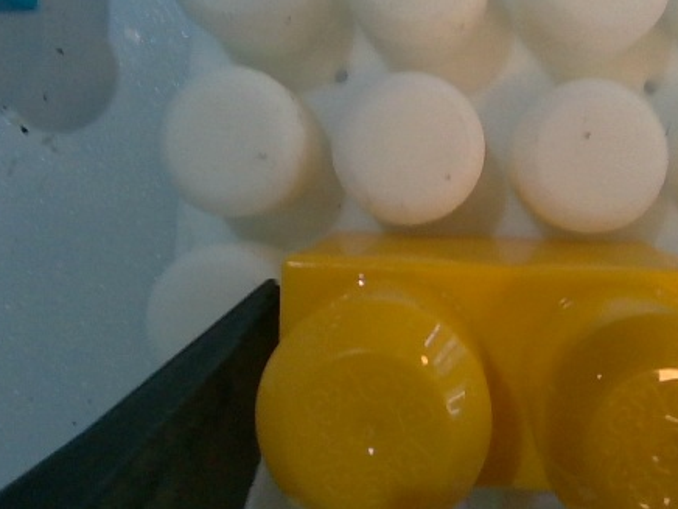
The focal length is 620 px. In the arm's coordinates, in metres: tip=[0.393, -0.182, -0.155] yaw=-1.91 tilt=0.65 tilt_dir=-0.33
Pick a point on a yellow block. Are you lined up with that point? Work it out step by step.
Yellow block: pixel (513, 397)
Going straight down, the gripper lands at: (480, 312)
Error right in the image ≈ 0.002 m
Error up in the image ≈ -0.009 m
Image right, in the arm's axes = (cos(yaw), sin(yaw)) = (cos(-1.91), sin(-1.91)) = (-0.333, -0.943)
Image up, in the arm's axes = (-sin(yaw), cos(yaw)) = (0.943, -0.333)
Move = error right · image right + error up · image up = 0.002 · (-0.333, -0.943) + (-0.009) · (0.943, -0.333) = (-0.009, 0.001) m
Target = tip + move = (0.393, -0.182) + (-0.009, 0.001) = (0.384, -0.181) m
Distance to move = √((-0.009)² + 0.001²) = 0.009 m
Lined up (within 0.02 m)? 0.009 < 0.02, so yes
